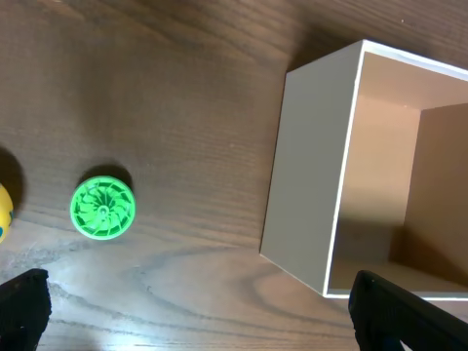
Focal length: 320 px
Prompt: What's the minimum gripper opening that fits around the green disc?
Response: 2.0 in

